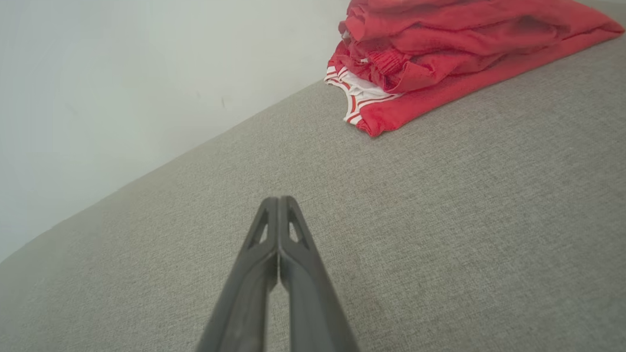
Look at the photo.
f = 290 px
z offset pixel <399, 230> from pixel <407, 323> ... 0.04 metres
z offset pixel <97, 147> from pixel <530, 46> ... 0.36 metres
z offset pixel <556, 61> from pixel <605, 334> ... 0.13 metres
pixel <508, 58> depth estimate ... 0.25 metres
d(pixel <508, 58>, pixel <530, 46>) ... 0.02 metres
